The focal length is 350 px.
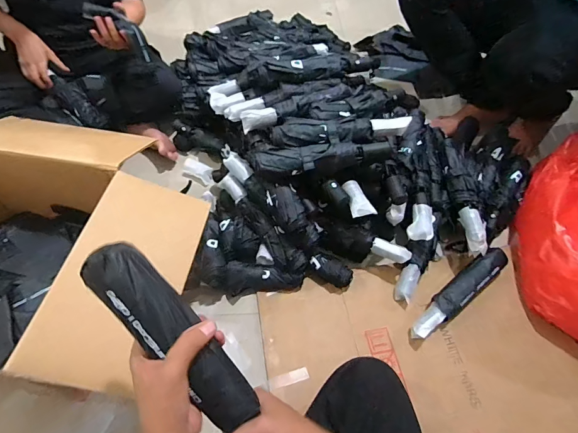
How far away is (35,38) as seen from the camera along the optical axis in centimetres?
96.8

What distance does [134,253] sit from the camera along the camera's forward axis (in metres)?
0.34

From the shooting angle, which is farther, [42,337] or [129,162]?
[129,162]

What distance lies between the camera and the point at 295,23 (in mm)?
1342

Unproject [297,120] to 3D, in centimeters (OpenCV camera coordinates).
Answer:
(1.8, -19.7, 74.4)

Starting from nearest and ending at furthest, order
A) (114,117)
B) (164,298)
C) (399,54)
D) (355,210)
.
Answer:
(164,298), (355,210), (114,117), (399,54)

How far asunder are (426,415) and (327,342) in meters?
0.22

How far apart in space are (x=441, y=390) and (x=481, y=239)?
0.32m

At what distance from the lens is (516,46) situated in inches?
38.75

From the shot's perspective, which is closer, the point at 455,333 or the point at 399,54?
the point at 455,333

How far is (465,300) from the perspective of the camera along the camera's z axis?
729 mm

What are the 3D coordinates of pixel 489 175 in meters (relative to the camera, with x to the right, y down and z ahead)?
(0.493, -0.100, 0.887)

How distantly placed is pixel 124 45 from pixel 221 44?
11.61 inches

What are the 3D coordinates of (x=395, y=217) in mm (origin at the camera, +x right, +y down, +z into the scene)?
(225, 2, 756)

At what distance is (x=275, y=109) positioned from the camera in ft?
2.55

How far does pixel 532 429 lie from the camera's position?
0.64 metres

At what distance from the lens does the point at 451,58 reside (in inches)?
43.31

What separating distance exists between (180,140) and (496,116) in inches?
35.43

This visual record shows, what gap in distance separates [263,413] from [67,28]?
3.794 ft

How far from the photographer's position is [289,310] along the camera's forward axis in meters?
0.76

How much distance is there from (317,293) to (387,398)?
27.9 cm

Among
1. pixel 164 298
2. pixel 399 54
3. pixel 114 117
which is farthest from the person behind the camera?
pixel 399 54

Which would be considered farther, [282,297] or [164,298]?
[282,297]
